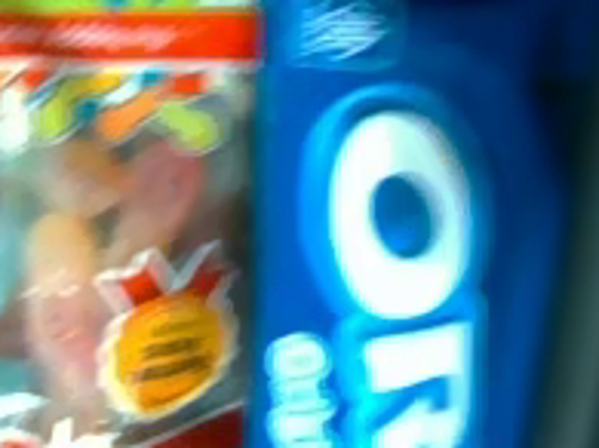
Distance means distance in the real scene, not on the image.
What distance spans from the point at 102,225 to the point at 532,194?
70 millimetres

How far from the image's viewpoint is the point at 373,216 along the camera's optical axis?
0.484ft

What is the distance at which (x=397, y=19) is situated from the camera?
147 mm

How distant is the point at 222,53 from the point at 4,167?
42 millimetres

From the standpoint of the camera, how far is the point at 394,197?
0.484 feet

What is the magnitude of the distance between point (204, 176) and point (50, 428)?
5.3cm

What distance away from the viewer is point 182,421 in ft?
0.564

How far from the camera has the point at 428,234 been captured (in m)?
0.149

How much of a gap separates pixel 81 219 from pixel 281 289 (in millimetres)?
39

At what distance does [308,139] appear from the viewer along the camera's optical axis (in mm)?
148

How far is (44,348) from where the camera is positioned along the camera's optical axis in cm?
17.2

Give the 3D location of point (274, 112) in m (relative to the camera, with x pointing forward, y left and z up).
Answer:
(0.152, 0.004, 0.017)

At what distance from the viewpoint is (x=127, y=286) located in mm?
168

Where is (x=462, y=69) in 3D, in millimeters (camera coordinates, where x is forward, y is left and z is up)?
(149, -24, 23)

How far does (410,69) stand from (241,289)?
47mm

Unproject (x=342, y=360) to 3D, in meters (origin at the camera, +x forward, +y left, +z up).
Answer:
(0.150, -0.006, -0.021)

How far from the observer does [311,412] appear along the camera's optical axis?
0.151 metres
